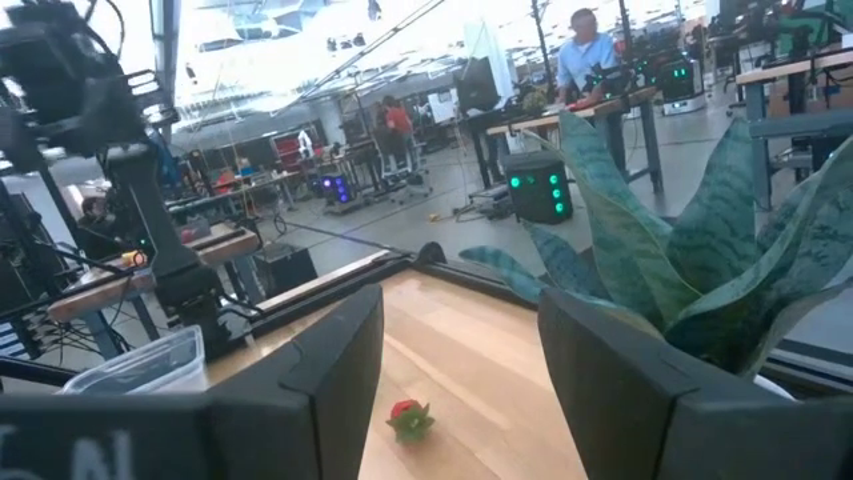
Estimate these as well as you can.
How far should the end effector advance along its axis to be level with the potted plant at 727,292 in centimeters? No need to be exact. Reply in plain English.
Looks like 5 cm.
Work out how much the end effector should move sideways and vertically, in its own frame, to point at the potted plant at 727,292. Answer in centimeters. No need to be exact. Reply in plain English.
Go 10 cm to the right and 2 cm down.
